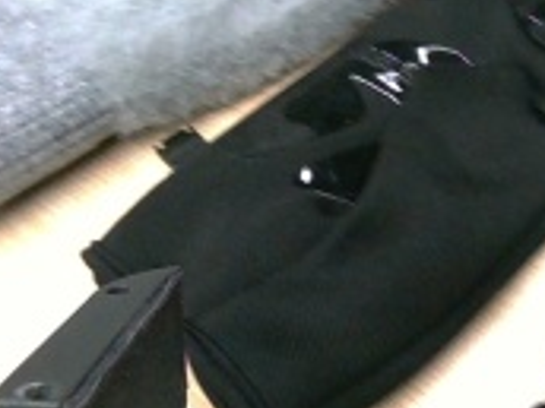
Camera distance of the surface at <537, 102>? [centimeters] 18.4 cm
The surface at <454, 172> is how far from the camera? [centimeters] 16.6 cm
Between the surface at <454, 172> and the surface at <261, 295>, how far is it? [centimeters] 5.6 cm
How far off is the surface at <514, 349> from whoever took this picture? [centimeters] 15.7 cm
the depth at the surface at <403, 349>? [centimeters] 15.2 cm
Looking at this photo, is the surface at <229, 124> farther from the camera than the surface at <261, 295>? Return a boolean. True
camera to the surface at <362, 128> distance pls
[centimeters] 19.2 cm
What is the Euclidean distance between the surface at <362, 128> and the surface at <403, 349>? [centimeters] 6.7 cm
